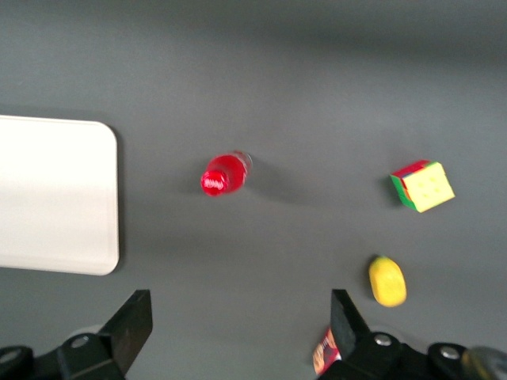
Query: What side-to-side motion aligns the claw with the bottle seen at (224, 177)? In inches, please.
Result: left 1 in
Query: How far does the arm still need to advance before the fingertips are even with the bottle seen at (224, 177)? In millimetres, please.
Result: 185 mm
